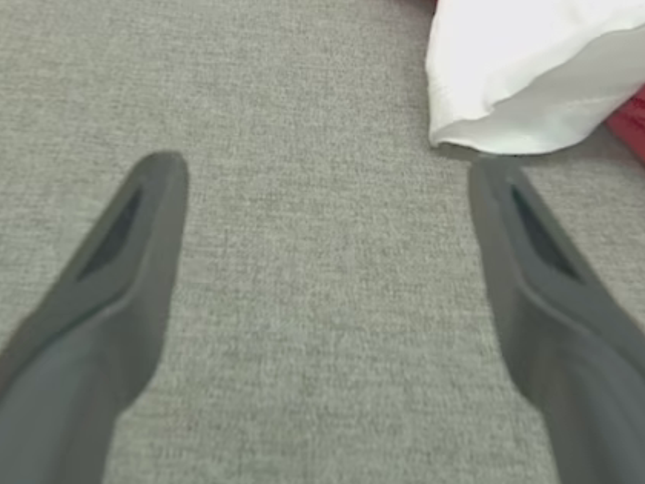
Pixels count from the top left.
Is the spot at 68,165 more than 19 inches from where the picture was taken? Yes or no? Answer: No
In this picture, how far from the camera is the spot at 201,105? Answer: Approximately 8.8 inches
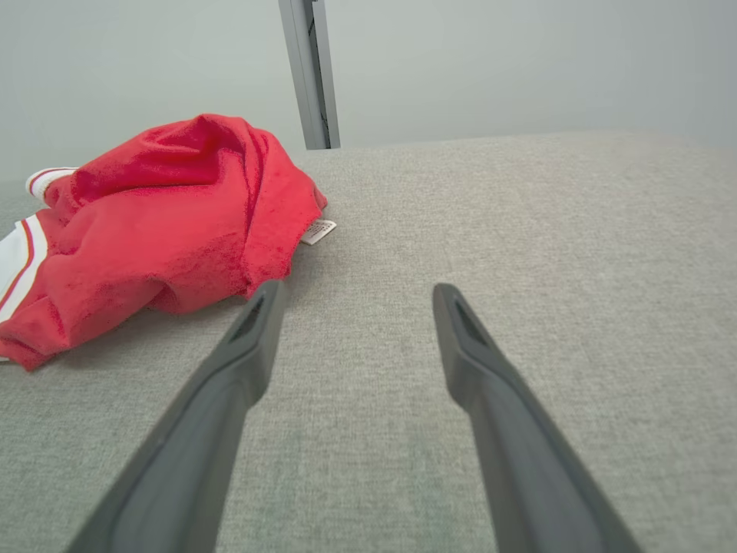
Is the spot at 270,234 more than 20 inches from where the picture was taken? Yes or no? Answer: No
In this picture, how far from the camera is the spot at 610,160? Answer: Approximately 12.2 inches
